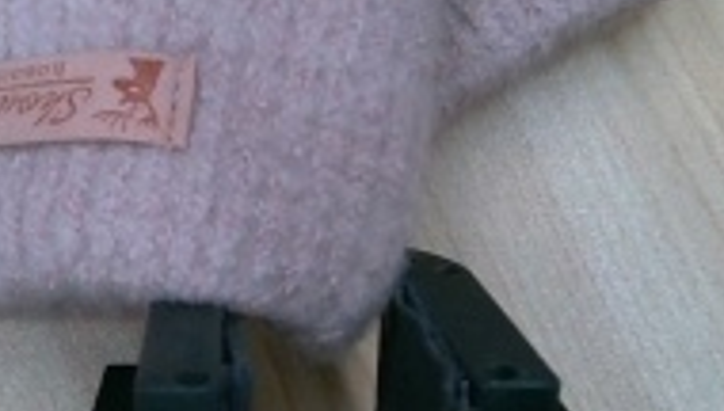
The distance from the camera to the surface at (245,195) is 9.8 cm.
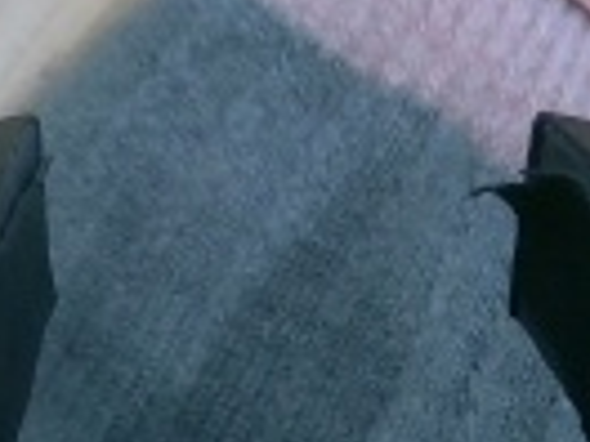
The distance from the camera to the surface at (105,368) is 12.1 cm.
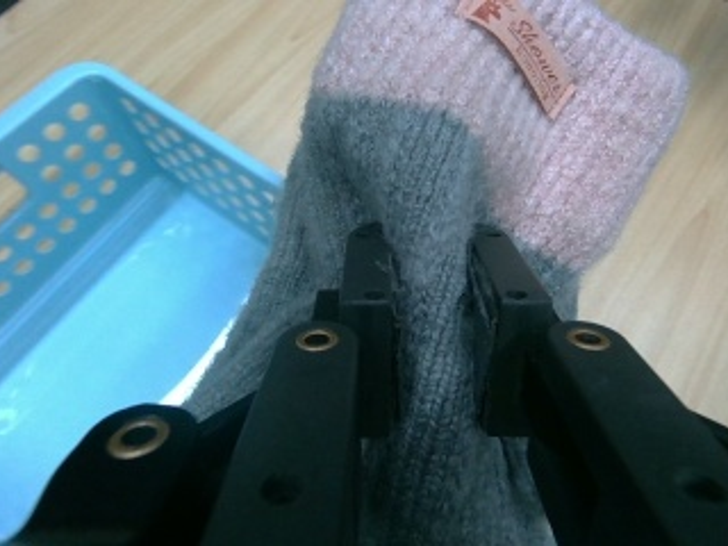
The distance from the camera to the pink cuff seen at (501,137) is 10.6 cm.
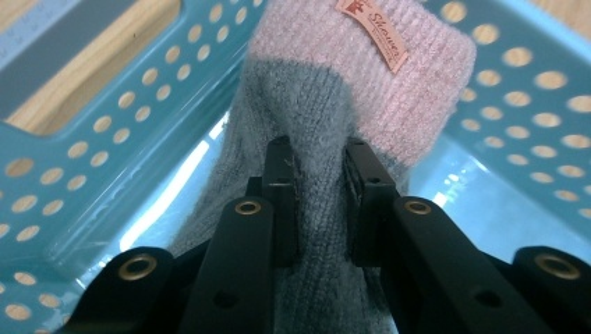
The distance from the camera to the surface at (410,61) is 10.9 cm.
